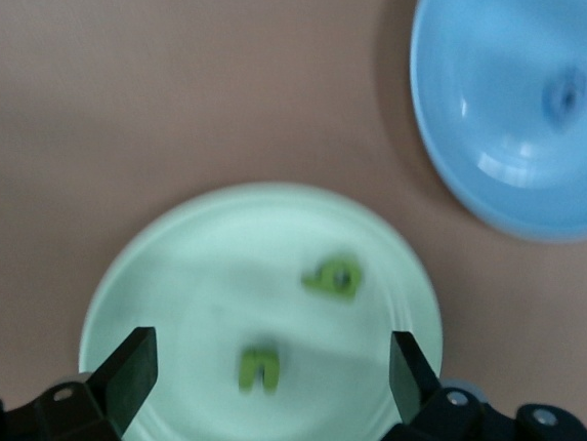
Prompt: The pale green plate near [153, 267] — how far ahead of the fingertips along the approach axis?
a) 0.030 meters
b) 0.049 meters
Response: b) 0.049 meters

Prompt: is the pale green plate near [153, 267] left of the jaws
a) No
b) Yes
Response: b) Yes

